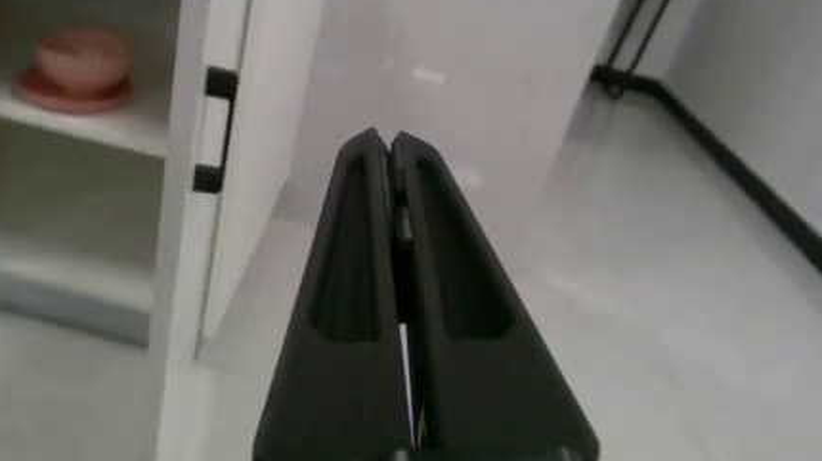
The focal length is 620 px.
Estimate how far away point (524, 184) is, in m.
1.51
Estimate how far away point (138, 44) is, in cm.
120.2
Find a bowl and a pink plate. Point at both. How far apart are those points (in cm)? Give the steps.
Bowl: at (83, 54), depth: about 101.7 cm
Pink plate: at (39, 90), depth: about 95.1 cm
Gap across the image: about 7.9 cm
Depth gap = 101.7 - 95.1 = 6.6 cm
Distance = sqrt(gap across the image^2 + depth gap^2) = sqrt(7.9^2 + 6.6^2) = 10.3 cm
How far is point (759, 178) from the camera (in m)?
2.13
